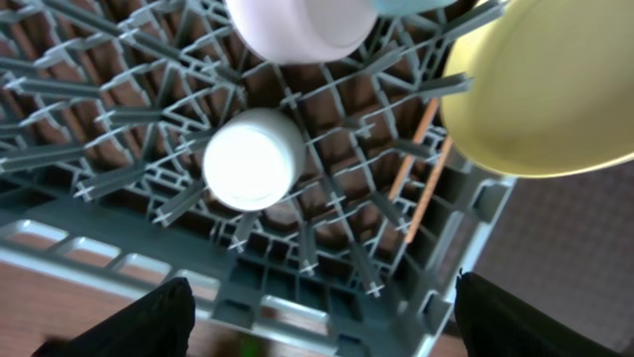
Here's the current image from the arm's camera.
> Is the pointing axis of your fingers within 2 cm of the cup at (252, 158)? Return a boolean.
false
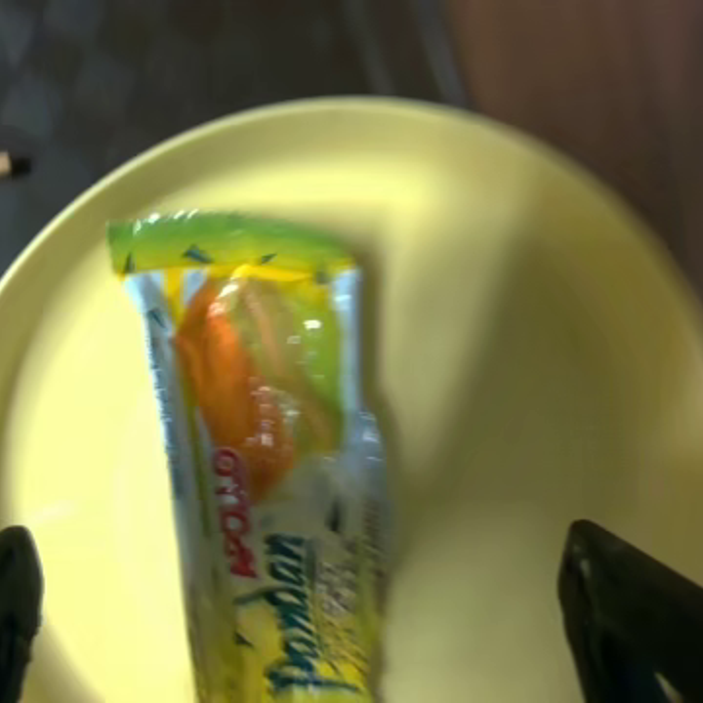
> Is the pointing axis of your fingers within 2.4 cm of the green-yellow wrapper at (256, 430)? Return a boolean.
true
